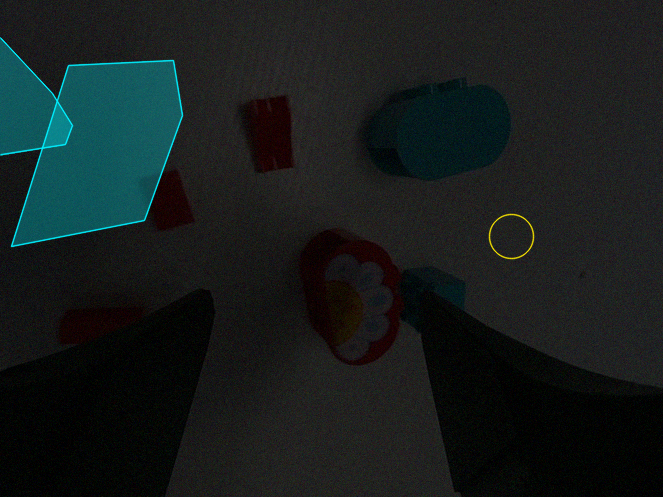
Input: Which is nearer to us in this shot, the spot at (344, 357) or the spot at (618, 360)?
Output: the spot at (344, 357)
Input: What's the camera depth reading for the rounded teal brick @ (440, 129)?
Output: approx. 7.3 inches
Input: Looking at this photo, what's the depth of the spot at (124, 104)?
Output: approx. 6.6 inches
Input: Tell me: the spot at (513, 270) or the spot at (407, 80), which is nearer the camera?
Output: the spot at (407, 80)
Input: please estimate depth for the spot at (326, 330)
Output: approx. 7.5 inches
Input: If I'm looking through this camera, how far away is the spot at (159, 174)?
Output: approx. 6.8 inches
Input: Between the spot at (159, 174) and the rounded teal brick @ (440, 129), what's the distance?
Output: approx. 5.0 inches
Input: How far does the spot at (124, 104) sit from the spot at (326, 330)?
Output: approx. 5.2 inches
